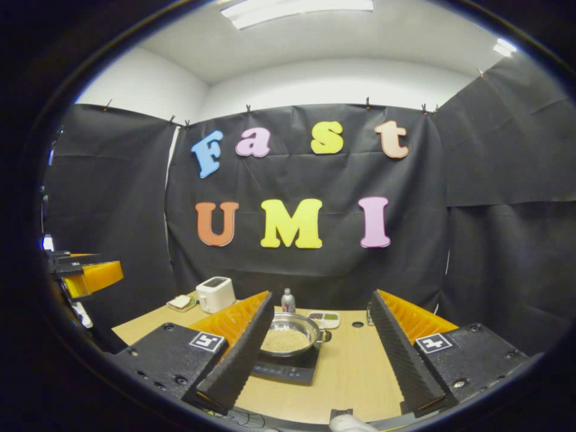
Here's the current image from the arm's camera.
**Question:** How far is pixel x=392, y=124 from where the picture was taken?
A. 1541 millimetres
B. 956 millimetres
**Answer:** B.

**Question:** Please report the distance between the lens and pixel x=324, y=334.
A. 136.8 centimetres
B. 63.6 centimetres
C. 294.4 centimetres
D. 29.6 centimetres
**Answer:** B.

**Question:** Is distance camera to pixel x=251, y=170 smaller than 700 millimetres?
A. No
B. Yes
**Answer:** A.

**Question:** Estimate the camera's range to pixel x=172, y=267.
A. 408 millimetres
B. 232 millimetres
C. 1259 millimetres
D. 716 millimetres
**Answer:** C.

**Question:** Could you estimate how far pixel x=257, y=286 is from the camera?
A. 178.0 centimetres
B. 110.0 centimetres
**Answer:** B.

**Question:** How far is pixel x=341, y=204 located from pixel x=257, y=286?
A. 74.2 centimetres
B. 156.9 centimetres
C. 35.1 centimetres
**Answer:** A.

